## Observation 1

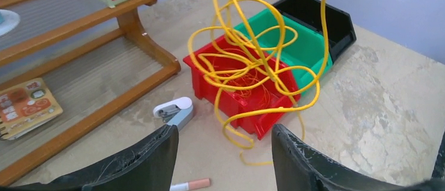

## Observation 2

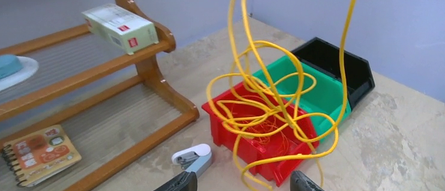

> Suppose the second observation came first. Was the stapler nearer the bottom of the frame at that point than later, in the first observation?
Yes.
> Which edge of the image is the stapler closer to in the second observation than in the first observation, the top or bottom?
Bottom.
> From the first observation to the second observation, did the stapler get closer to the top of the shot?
No.
